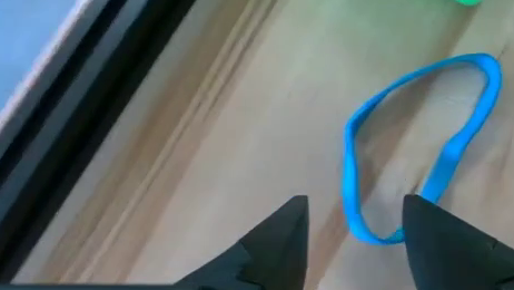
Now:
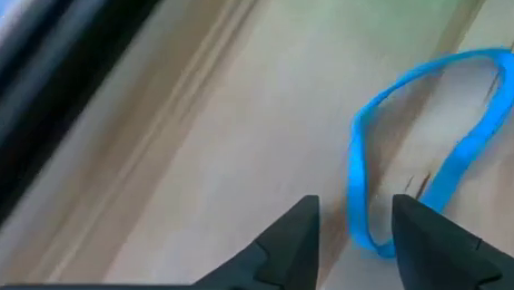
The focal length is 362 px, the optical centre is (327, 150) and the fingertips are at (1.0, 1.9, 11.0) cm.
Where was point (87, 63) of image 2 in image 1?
[119, 79]
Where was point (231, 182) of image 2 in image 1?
[242, 182]
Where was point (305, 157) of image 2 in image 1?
[306, 159]
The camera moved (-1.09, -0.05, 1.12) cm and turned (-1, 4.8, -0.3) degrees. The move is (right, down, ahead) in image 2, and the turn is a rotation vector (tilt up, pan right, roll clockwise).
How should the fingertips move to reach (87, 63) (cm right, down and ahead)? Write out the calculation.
Same point in image 1: (119, 79)
Lens distortion: small
Without the rotation = (119, 79) rotated by (1, -4.8, 0.3) degrees = (76, 67)
Shift in x = 76 - 87 = -11 px
Pixels from centre = 76 - 327 = -251 px
Depth = (focal length * move right - pixels from centre * move ahead) / shift = (362 * (-1.09) - (-251) * 1.12) / (-11) = (-394.58 - (-281.12)) / (-11) = -113.46 / (-11) = 10.3 cm
Right of the camera = (x - centre x) * depth / focal length = (87 - 327) * 10.3 / 362 = -6.8 cm
Down from the camera = (y - centre y) * depth / focal length = (63 - 150) * 10.3 / 362 = -2.5 cm
From the fingertips = (right, down, depth) - fingertips = (-6.8, -2.5, 10.3) - (1.0, 1.9, 11.0) = (-7.8, -4.4, -0.7) cm
Would closing now pinch that exact spot? no
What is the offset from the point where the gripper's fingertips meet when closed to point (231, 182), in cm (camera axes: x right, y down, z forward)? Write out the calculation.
Same point in image 1: (242, 182)
Lens distortion: small
Without the rotation = (242, 182) rotated by (1, -4.8, 0.3) degrees = (209, 176)
Shift in x = 209 - 231 = -22 px
Pixels from centre = 209 - 327 = -118 px
Depth = (focal length * move right - pixels from centre * move ahead) / shift = (362 * (-1.09) - (-118) * 1.12) / (-22) = (-394.58 - (-132.16)) / (-22) = -262.42 / (-22) = 11.9 cm
Right of the camera = (x - centre x) * depth / focal length = (231 - 327) * 11.9 / 362 = -3.2 cm
Down from the camera = (y - centre y) * depth / focal length = (182 - 150) * 11.9 / 362 = 1.1 cm
From the fingertips = (right, down, depth) - fingertips = (-3.2, 1.1, 11.9) - (1.0, 1.9, 11.0) = (-4.2, -0.8, 0.9) cm
Would closing now pinch that exact spot? maybe
